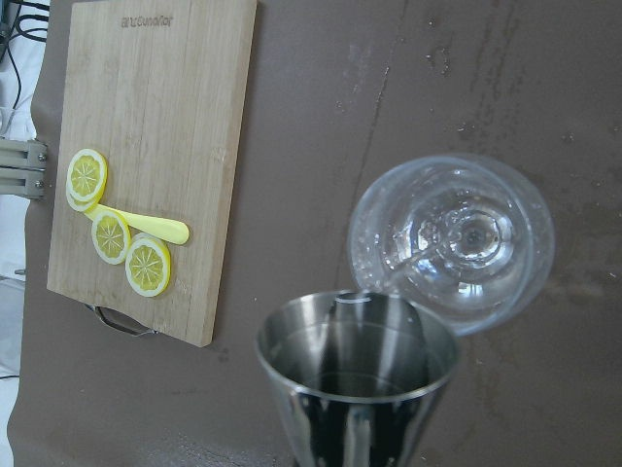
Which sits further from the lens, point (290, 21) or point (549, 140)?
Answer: point (290, 21)
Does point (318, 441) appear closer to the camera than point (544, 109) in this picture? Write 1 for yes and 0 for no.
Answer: 1
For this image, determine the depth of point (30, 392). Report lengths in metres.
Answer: 0.589
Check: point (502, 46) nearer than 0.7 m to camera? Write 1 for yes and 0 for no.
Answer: 1
